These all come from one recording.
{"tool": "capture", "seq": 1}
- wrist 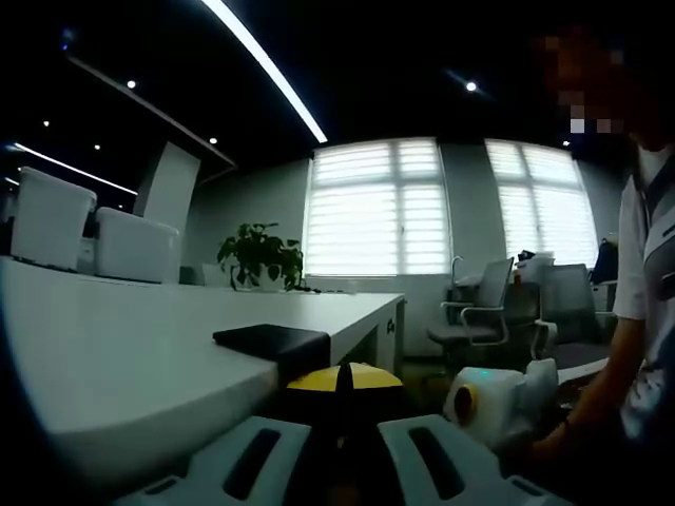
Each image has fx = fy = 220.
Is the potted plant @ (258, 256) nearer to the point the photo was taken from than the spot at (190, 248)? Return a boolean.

true

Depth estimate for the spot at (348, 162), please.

That's 2.70 m.

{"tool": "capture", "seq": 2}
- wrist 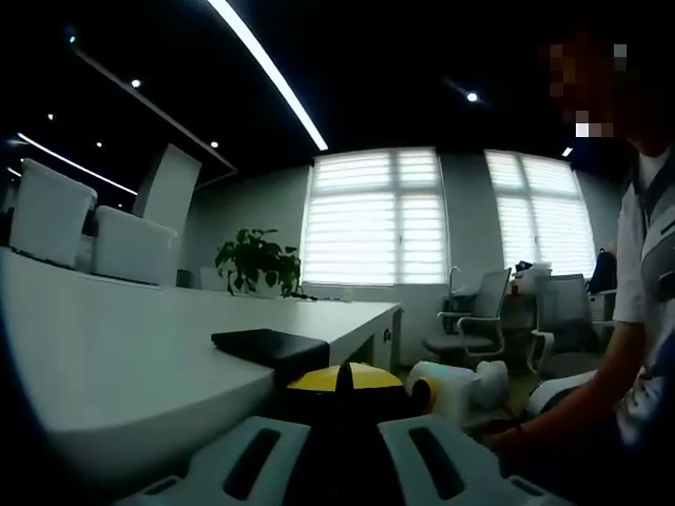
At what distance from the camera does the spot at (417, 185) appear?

Depth: 2.46 m.

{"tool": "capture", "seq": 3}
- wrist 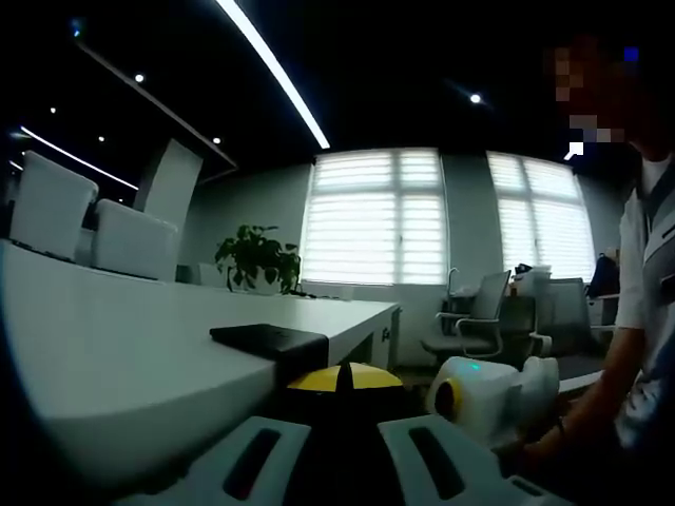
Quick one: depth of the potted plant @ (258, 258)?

Roughly 0.94 m.

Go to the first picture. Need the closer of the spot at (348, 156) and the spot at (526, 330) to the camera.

The spot at (526, 330) is closest.

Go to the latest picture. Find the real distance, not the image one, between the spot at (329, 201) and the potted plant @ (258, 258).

Around 1.91 m.

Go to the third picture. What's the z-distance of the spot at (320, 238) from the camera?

About 2.63 m.

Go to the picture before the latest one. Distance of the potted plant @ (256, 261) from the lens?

It's about 0.93 m away.

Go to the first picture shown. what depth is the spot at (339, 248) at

I'd estimate 2.54 m.

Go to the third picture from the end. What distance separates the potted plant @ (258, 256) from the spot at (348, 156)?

About 2.26 m.

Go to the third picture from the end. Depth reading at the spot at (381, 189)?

It's roughly 2.51 m from the lens.

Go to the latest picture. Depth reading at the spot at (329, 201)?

About 2.71 m from the camera.

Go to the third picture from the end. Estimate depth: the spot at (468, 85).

The camera is 1.53 m from the spot at (468, 85).

